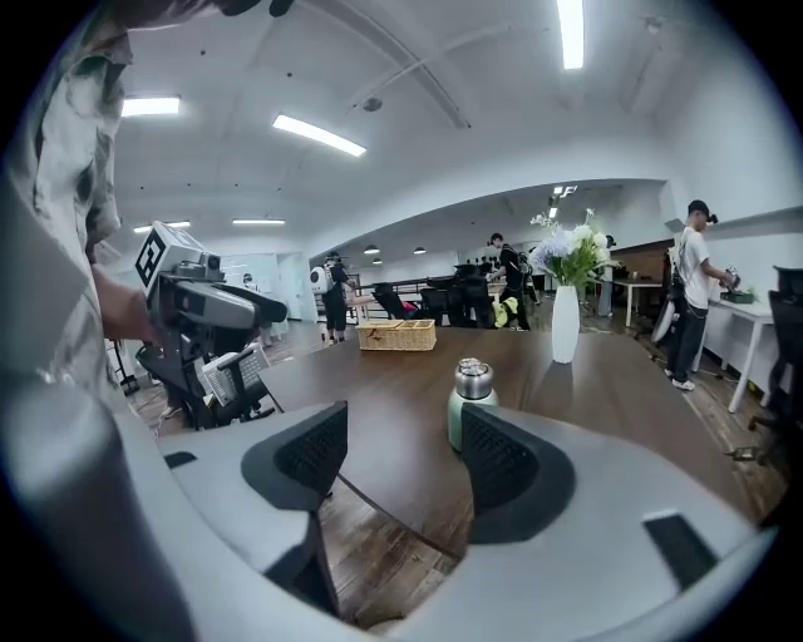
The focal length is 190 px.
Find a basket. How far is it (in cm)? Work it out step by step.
Location: (378, 335)
Edges: (359, 335), (434, 335)
Apparent size = 434 - 359 = 75 px
Real size ≈ 30.2 cm
Distance = focal length · real size / apparent size = 190 · 30.2 / 75 = 76.5 cm
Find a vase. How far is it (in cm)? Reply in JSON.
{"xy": [567, 311], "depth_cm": 40.3}
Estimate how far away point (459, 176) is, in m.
2.455
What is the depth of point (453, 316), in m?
2.260
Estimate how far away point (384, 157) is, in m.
2.956
